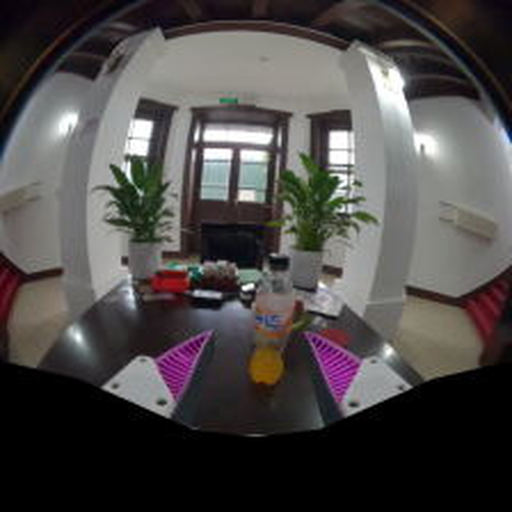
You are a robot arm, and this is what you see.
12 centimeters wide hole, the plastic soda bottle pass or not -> Yes
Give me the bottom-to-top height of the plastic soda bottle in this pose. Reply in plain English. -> Its top is 23.9 centimeters up.
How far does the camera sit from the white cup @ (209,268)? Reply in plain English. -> About 78.4 centimeters.
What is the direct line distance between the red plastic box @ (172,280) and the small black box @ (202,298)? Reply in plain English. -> They're about 13.5 centimeters apart.
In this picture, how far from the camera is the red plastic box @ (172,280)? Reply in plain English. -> It's roughly 67.0 centimeters from the lens.
